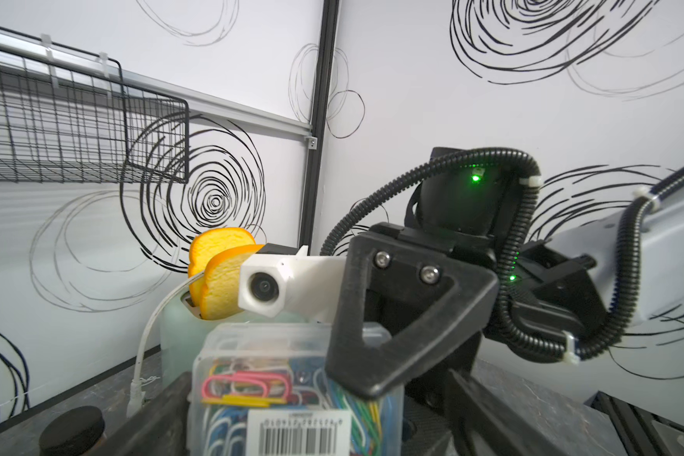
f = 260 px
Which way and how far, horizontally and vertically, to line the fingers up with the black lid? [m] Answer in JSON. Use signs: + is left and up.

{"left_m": 0.222, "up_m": -0.164}

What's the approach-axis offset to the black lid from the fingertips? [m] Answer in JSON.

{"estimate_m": 0.069}

